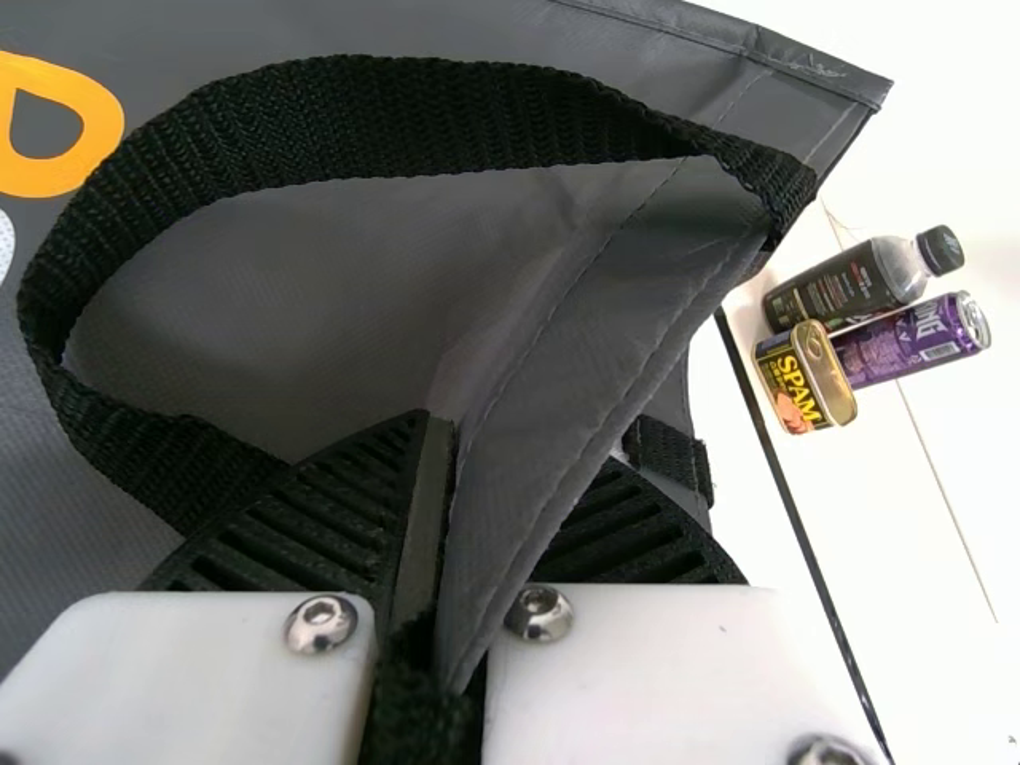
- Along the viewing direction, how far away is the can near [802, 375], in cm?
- 55.5 centimetres from the camera.
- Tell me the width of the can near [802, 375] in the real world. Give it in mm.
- Looks like 68 millimetres.
